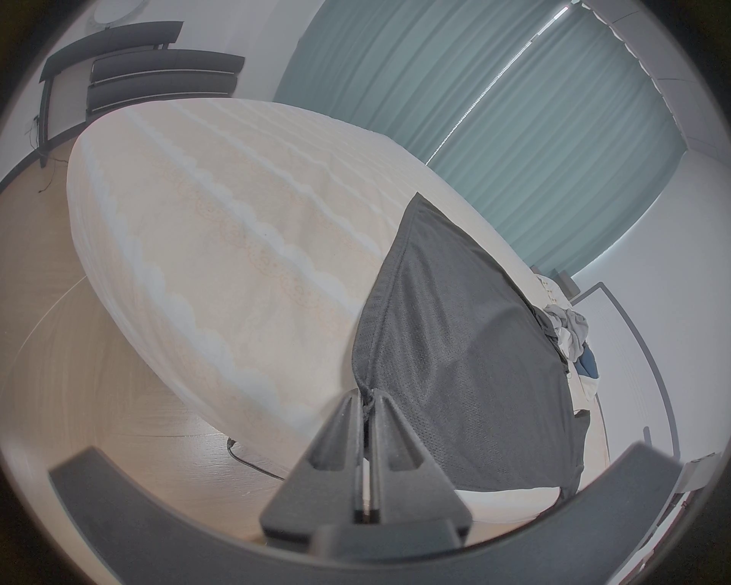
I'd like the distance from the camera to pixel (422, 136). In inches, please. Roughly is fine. 49
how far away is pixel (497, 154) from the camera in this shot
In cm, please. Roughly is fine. 112
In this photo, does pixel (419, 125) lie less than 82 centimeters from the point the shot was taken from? no
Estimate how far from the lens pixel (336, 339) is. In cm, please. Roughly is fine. 11
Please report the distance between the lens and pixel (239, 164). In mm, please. 151
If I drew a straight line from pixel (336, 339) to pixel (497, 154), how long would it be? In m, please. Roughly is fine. 1.78
